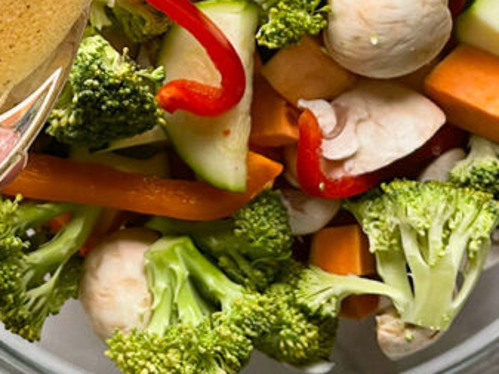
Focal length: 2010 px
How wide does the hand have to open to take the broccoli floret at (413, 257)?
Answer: Approx. 4.3 cm.
